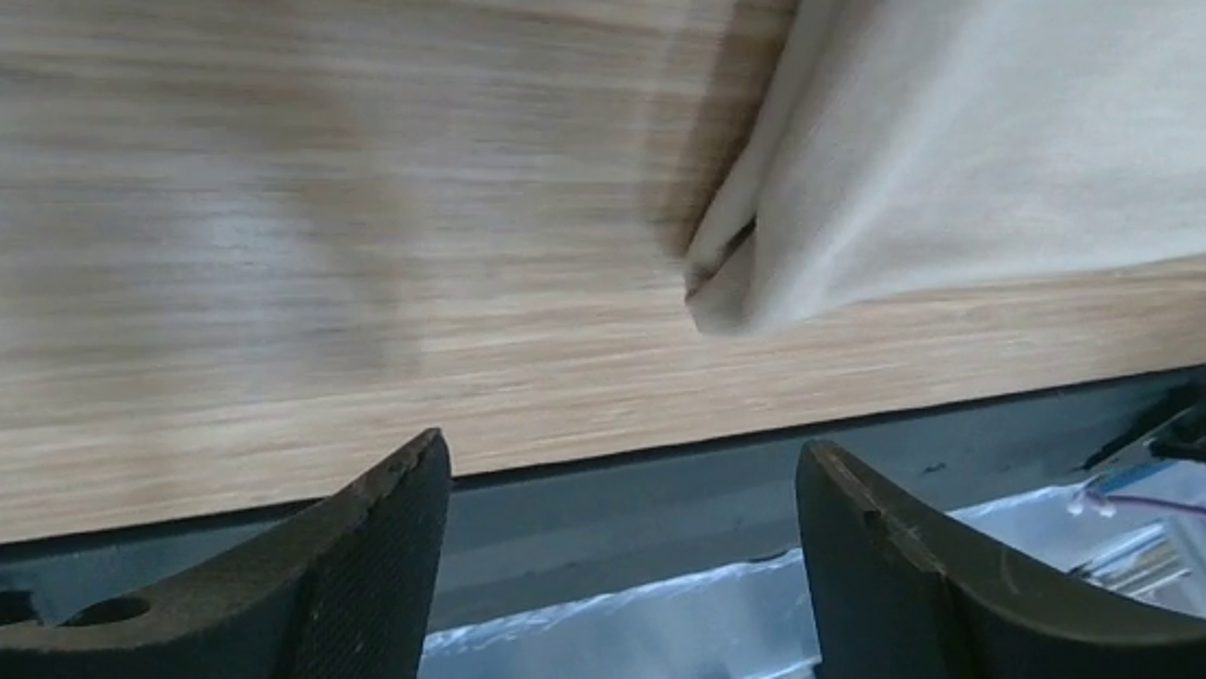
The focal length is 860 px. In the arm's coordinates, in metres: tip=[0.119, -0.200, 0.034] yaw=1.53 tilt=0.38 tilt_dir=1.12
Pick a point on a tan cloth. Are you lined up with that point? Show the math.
Tan cloth: at (1065, 55)
Going straight down, the gripper lands at: (577, 322)
Offset right in the image ~ 0.077 m
Offset up in the image ~ 0.050 m
Image right, in the arm's axes = (cos(yaw), sin(yaw)) = (cos(1.53), sin(1.53)) = (0.041, 0.999)
Image up, in the arm's axes = (-sin(yaw), cos(yaw)) = (-0.999, 0.041)
Move = offset right * image right + offset up * image up = 0.077 * (0.041, 0.999) + 0.050 * (-0.999, 0.041) = (-0.047, 0.079) m
Goal = tip + move = (0.119, -0.200) + (-0.047, 0.079) = (0.072, -0.121) m
Length of the move = sqrt((-0.047)**2 + 0.079**2) = 0.092 m
Lined up (within 0.02 m)? 0.092 >= 0.02, so no
